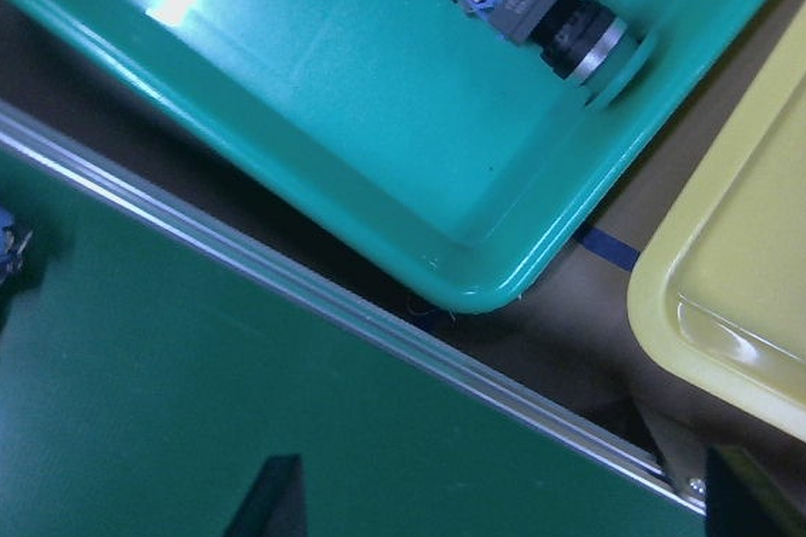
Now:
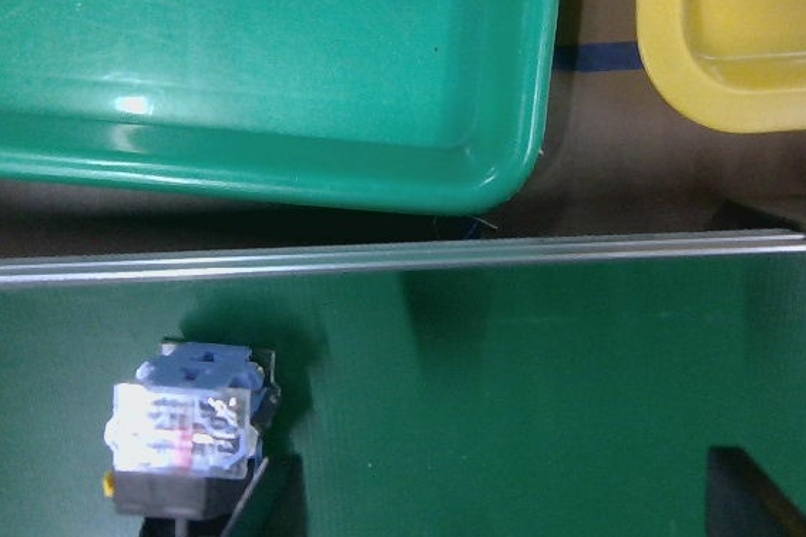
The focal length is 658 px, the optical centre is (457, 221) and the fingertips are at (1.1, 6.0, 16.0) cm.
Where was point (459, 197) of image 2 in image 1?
[440, 294]
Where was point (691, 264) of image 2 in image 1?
[555, 447]
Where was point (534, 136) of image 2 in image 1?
[522, 283]
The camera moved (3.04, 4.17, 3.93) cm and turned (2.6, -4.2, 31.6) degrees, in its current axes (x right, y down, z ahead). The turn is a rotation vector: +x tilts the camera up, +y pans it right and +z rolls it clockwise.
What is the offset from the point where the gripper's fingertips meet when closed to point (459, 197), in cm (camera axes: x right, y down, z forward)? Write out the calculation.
In image 1: (440, 294)
Lens distortion: small
With the camera's turn undone = (440, 294) rotated by (-2.6, 4.2, -31.6) degrees = (535, 308)
Parallax in y = 308 − 197 = 111 px
Pixels from centre = 308 − 221 = 87 px
Depth = (focal length × move down − pixels from centre × move ahead) / parallax = (658 × 4.17 − 87 × 3.93) / 111 = (2743.86 − 341.91) / 111 = 2401.95 / 111 = 21.6 cm
Right of the camera = (x − centre x) × depth / focal length = (459 − 457) × 21.6 / 658 = 0.1 cm
Down from the camera = (y − centre y) × depth / focal length = (197 − 221) × 21.6 / 658 = -0.8 cm
Offset = (right, down, depth) − fingertips = (0.1, -0.8, 21.6) − (1.1, 6.0, 16.0) = (-1.0, -6.8, 5.6) cm
Between the fingers? no
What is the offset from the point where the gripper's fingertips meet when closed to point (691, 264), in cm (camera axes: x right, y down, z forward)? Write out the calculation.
In image 1: (555, 447)
Lens distortion: small
With the camera's turn undone = (555, 447) rotated by (-2.6, 4.2, -31.6) degrees = (721, 383)
Parallax in y = 383 − 264 = 119 px
Pixels from centre = 383 − 221 = 162 px
Depth = (focal length × move down − pixels from centre × move ahead) / parallax = (658 × 4.17 − 162 × 3.93) / 119 = (2743.86 − 636.66) / 119 = 2107.2 / 119 = 17.7 cm
Right of the camera = (x − centre x) × depth / focal length = (691 − 457) × 17.7 / 658 = 6.3 cm
Down from the camera = (y − centre y) × depth / focal length = (264 − 221) × 17.7 / 658 = 1.2 cm
Offset = (right, down, depth) − fingertips = (6.3, 1.2, 17.7) − (1.1, 6.0, 16.0) = (5.2, -4.8, 1.7) cm
Between the fingers? no
